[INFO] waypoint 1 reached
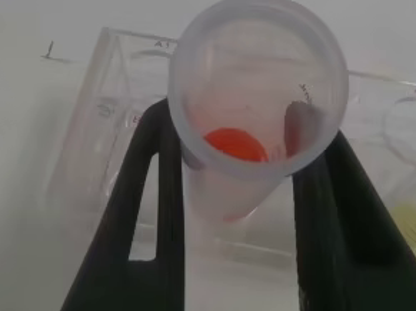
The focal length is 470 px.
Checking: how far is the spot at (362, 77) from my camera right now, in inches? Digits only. 11.0
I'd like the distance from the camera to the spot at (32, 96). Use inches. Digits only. 10.6
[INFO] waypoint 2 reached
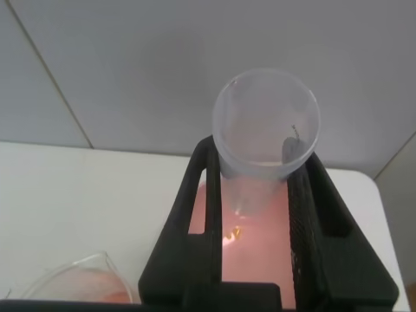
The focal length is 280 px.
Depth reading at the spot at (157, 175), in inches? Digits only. 14.7
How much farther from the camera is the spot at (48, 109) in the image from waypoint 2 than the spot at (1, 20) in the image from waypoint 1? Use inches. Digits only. 2.2
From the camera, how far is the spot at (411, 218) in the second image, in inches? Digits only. 18.7
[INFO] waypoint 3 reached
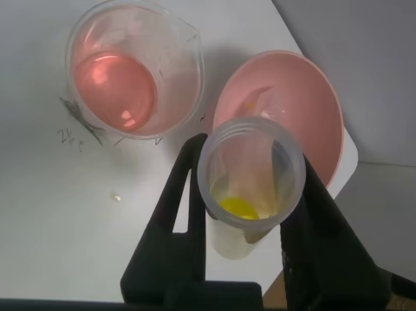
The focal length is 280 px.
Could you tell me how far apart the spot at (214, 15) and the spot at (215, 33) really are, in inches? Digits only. 0.7
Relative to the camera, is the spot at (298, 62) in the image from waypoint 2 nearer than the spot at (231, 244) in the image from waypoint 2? Yes.
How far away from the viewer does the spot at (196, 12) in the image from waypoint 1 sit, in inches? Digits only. 11.7
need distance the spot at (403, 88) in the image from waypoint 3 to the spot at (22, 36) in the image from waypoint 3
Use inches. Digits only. 14.2
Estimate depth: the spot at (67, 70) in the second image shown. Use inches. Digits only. 11.5
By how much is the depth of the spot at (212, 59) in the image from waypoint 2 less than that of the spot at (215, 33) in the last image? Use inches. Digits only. 1.5
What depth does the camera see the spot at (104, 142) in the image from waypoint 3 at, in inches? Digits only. 10.0
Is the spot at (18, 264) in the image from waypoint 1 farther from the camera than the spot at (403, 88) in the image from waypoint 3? No.
